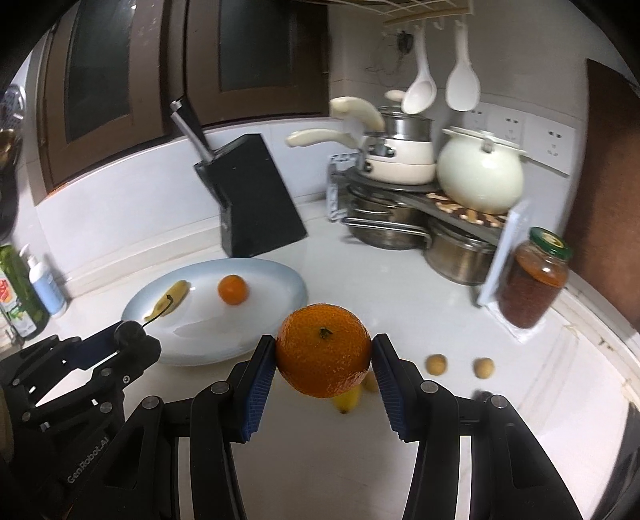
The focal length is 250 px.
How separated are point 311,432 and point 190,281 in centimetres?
33.0

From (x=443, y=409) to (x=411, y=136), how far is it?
0.454 metres

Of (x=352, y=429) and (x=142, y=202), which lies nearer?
(x=352, y=429)

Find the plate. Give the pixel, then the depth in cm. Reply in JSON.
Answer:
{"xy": [192, 343], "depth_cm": 29.5}

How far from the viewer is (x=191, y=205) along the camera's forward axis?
460mm

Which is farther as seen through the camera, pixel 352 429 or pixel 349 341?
pixel 352 429

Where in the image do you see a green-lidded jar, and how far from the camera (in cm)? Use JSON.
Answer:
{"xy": [534, 277], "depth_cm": 25.2}

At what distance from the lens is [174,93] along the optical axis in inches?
13.78

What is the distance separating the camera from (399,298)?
0.376 meters

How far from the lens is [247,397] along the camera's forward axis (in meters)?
0.075

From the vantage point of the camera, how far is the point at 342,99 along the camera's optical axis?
10.58 inches

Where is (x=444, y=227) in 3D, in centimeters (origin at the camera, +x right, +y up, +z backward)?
(20.2, 7.9, -37.3)

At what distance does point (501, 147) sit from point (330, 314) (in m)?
0.365

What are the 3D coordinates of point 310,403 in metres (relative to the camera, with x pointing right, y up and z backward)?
(-0.014, -0.139, -0.240)

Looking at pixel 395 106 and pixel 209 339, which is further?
pixel 395 106

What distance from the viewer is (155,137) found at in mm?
353

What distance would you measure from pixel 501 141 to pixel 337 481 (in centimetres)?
46.5

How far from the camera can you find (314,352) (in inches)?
4.02

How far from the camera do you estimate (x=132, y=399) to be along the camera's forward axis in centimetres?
21.2
